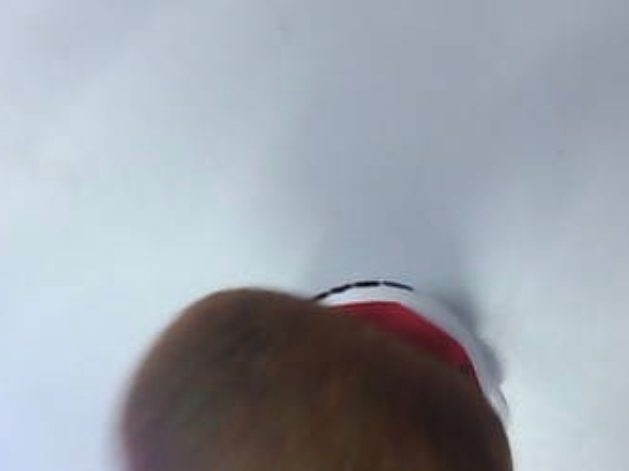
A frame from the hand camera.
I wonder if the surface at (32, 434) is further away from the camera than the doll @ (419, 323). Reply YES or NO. YES.
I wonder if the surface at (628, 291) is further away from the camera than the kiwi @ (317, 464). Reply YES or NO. YES.
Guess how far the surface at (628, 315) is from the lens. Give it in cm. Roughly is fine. Approx. 22 centimetres.
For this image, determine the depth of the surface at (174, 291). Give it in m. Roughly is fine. Approx. 0.24 metres.
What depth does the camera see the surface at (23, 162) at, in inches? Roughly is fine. Approx. 10 inches.
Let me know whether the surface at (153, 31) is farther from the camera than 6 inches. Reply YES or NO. YES.
